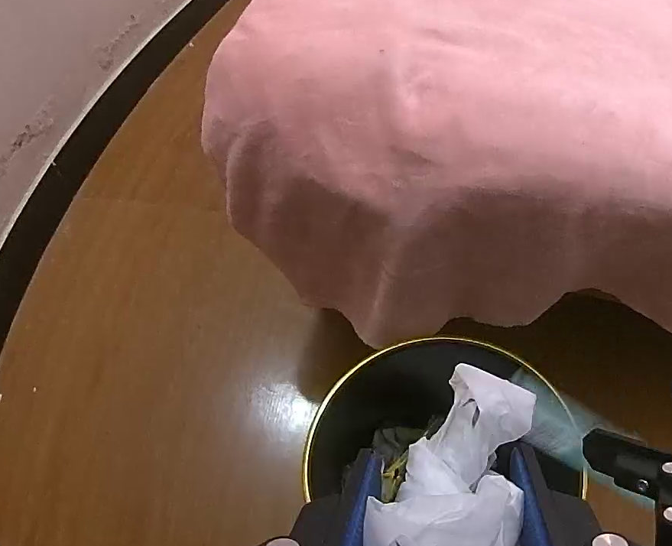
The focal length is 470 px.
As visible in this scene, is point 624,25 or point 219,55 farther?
point 624,25

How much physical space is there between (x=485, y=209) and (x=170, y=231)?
2.038 feet

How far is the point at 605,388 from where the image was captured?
0.60 metres

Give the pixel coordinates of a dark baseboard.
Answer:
(19, 253)

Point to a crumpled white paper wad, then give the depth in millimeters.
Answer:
(446,528), 88 millimeters

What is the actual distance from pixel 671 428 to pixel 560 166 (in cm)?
54.8

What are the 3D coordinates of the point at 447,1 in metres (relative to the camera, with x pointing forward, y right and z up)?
(0.396, 0.091, 0.268)

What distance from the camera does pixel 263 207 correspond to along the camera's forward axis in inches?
15.74

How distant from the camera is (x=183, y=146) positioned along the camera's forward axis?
0.90 m

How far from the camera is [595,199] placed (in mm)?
281

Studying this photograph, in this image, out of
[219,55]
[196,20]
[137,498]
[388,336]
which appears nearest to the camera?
[219,55]

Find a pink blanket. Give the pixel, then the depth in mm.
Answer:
(553,101), 301 mm

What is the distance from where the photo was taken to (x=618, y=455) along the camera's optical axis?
0.459ft

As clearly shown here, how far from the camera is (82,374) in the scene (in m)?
0.65

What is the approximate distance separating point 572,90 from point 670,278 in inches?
7.31

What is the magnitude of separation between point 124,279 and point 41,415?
261 millimetres

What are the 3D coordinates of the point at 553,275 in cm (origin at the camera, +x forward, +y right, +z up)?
(35.0, 17.3, 0.1)

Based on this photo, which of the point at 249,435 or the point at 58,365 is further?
the point at 58,365

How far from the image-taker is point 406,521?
92mm

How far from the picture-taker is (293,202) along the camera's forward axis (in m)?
0.38
